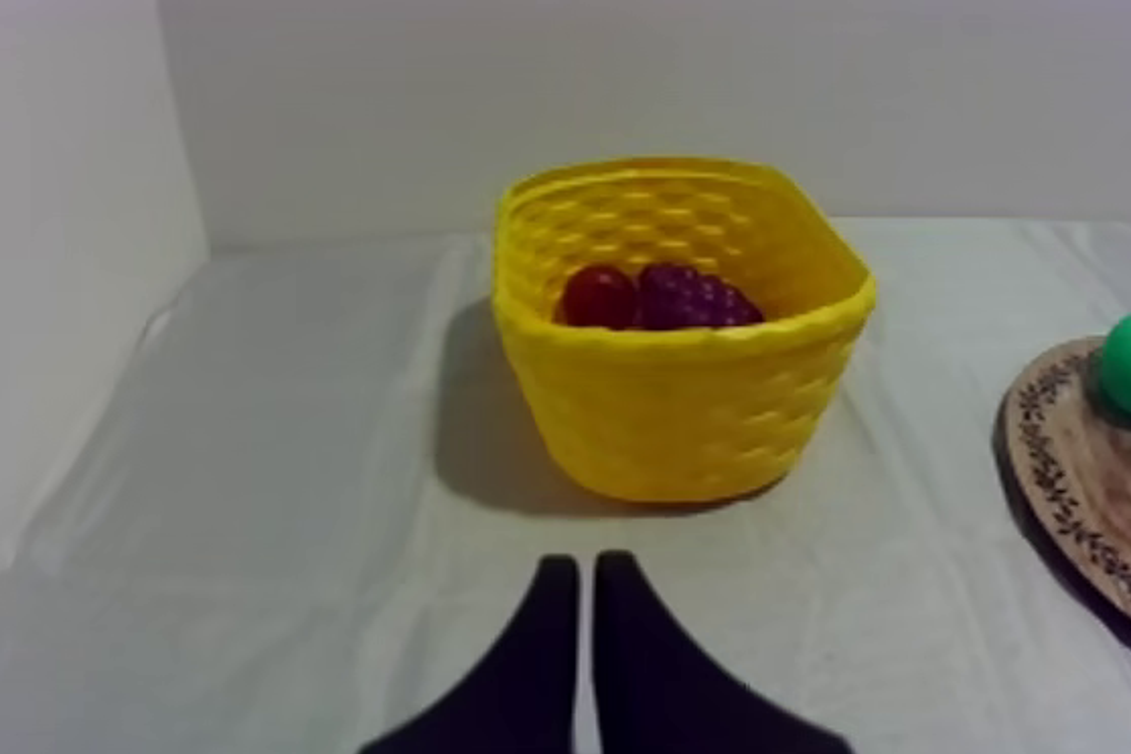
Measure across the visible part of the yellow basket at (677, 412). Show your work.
Actual size ≈ 16.8 cm
Edges: (499, 330), (860, 330)
Size in pixels = 860 - 499 = 361 px
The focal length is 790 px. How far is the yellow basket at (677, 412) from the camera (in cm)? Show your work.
Distance from the camera = focal length · actual size / size in pixels = 790 · 16.8 / 361 = 36.8 cm
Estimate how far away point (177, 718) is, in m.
0.303
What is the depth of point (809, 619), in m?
0.326
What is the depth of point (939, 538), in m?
0.353
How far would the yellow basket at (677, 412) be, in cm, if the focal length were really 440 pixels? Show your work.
Distance from the camera = focal length · actual size / size in pixels = 440 · 16.8 / 361 = 20.5 cm
